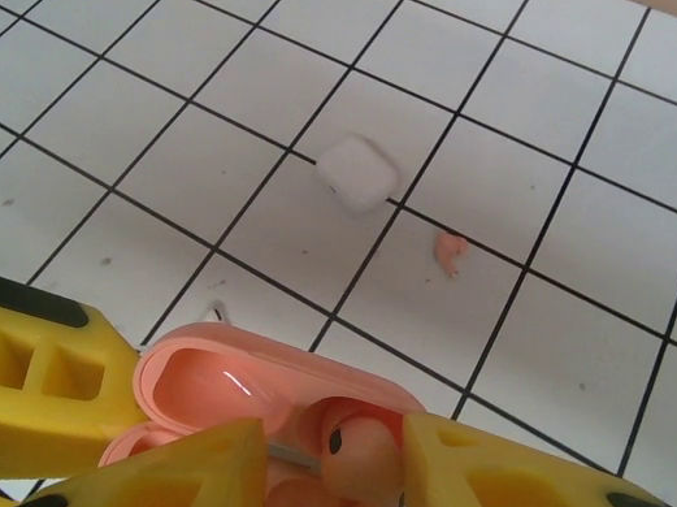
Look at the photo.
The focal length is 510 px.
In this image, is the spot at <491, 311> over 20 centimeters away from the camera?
yep

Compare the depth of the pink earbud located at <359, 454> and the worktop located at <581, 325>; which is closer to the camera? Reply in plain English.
When the pink earbud located at <359, 454> and the worktop located at <581, 325> are compared by distance to the camera, the closer is the pink earbud.

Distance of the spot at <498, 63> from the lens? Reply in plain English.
The photo places the spot at <498, 63> at a depth of 44.6 centimeters.

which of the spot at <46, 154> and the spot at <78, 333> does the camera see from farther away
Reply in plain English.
Between the spot at <78, 333> and the spot at <46, 154>, the one that lies farther from the camera is the spot at <46, 154>.

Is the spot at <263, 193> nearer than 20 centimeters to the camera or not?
nope

